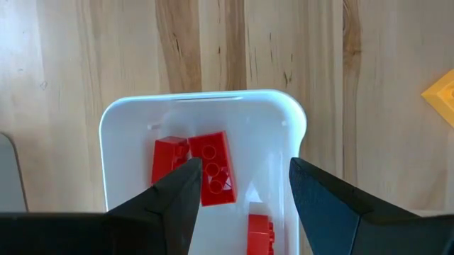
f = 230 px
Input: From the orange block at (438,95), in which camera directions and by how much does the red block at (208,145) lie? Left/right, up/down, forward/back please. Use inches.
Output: 7.6 left, 1.7 down, 0.8 forward
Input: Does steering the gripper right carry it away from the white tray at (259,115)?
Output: no
